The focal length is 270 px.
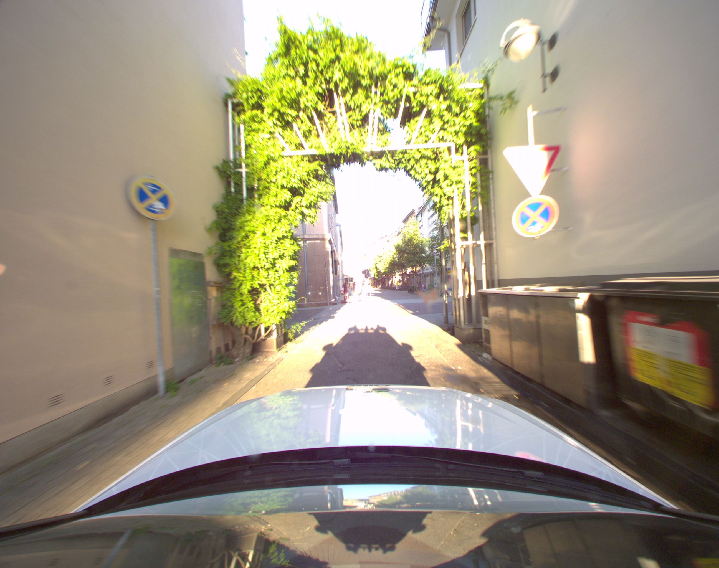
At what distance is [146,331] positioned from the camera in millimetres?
3805

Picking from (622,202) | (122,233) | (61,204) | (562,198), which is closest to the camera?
(61,204)

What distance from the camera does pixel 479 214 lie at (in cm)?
631

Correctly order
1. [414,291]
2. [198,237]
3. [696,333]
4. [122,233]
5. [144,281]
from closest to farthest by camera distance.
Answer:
[696,333] < [122,233] < [144,281] < [198,237] < [414,291]

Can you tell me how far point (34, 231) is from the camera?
2546mm

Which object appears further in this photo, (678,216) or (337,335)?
(337,335)

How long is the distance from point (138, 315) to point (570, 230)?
6.30 metres

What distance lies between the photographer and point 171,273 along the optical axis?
4.34m

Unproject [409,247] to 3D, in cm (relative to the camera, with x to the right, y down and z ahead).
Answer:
(727, -545, 4306)

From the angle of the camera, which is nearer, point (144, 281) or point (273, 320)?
point (144, 281)

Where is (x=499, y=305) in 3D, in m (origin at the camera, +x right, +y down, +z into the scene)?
(2.24, 0.37, 4.45)

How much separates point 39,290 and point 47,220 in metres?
0.69

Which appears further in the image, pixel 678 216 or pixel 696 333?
pixel 678 216

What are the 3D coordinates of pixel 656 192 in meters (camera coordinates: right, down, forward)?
(3.07, -0.93, 2.83)

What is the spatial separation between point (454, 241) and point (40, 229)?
6.64m

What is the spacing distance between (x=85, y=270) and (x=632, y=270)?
622 cm

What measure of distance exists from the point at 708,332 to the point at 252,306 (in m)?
6.22

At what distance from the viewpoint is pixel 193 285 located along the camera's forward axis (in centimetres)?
493

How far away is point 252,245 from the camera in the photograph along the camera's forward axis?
6033mm

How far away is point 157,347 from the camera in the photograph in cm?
399

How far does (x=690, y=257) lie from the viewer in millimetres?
2565

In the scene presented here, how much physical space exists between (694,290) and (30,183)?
5491 mm

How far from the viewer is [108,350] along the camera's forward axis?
10.6 feet
